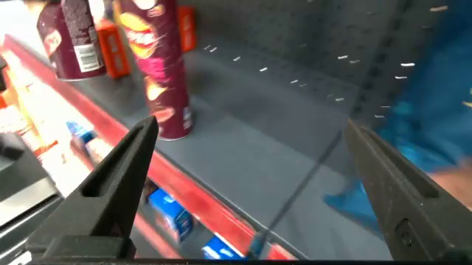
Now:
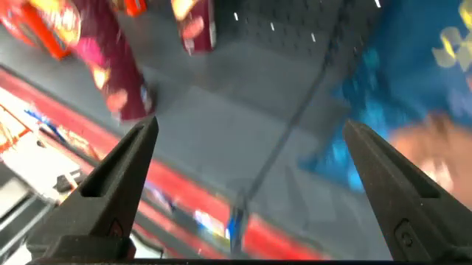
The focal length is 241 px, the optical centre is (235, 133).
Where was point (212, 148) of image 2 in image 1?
[240, 173]
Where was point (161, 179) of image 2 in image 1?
[187, 196]
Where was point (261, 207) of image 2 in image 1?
[283, 238]
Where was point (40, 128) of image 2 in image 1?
[71, 141]
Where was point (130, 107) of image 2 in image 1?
[171, 126]
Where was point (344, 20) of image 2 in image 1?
[375, 77]
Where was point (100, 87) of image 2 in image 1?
[151, 100]
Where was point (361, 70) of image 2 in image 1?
[390, 121]
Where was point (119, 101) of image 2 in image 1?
[163, 118]
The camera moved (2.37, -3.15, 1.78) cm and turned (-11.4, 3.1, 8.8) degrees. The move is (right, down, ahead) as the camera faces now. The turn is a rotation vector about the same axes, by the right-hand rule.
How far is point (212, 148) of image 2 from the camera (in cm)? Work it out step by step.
Match in image 1: (240, 173)
Lens distortion: small
Corrected for the turn = (240, 173) rotated by (11.4, -3.1, -8.8) degrees = (229, 125)
Shift in y = 125 - 148 = -23 px
Pixels from centre = 125 - 133 = -8 px
Depth = (focal length * move down - pixels from centre * move ahead) / shift = (241 * (-3.15) - (-8) * 1.78) / (-23) = (-759.15 - (-14.24)) / (-23) = -744.91 / (-23) = 32.4 cm
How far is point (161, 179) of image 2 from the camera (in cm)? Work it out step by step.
Match in image 1: (187, 196)
Lens distortion: small
Corrected for the turn = (187, 196) rotated by (11.4, -3.1, -8.8) degrees = (182, 155)
Shift in y = 155 - 179 = -24 px
Pixels from centre = 155 - 133 = 22 px
Depth = (focal length * move down - pixels from centre * move ahead) / shift = (241 * (-3.15) - 22 * 1.78) / (-24) = (-759.15 - 39.16) / (-24) = -798.31 / (-24) = 33.3 cm
